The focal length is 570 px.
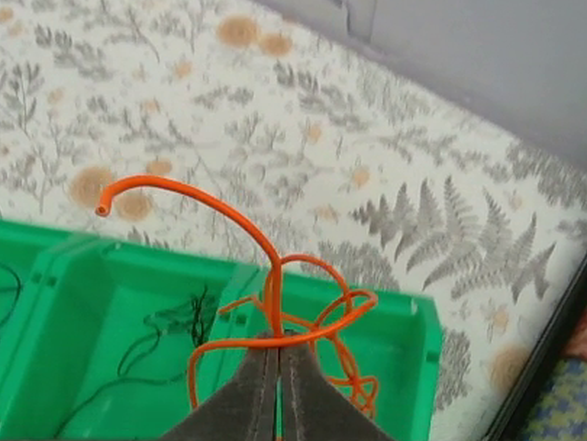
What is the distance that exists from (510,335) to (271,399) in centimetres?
35.0

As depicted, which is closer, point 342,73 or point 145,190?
point 145,190

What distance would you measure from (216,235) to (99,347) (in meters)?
0.121

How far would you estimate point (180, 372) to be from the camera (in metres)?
0.390

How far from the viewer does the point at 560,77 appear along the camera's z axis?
1.440 ft

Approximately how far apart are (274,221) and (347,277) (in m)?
0.074

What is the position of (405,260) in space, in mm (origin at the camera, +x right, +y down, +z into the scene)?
(84, 31, 433)

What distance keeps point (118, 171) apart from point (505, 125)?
33.0 centimetres

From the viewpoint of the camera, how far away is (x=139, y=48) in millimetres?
545

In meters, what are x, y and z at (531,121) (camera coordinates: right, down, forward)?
(0.197, -0.081, 0.481)

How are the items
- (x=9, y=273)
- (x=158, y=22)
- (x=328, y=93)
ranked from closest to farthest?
(x=9, y=273)
(x=328, y=93)
(x=158, y=22)

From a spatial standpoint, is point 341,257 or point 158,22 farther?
point 158,22

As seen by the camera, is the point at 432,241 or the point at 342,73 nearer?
the point at 432,241

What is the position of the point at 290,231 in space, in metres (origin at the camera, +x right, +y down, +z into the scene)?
(-0.003, 0.009, 0.448)

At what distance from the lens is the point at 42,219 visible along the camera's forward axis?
460mm

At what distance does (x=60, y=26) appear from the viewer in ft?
1.845

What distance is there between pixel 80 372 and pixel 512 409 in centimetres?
28.7

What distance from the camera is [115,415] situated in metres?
0.377

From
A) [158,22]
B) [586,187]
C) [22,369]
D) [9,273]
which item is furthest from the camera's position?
[158,22]

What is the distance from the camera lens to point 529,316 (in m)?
0.409

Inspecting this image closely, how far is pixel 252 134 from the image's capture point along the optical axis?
49.4cm

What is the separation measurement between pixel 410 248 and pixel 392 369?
9.7cm

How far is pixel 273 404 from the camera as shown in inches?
3.69
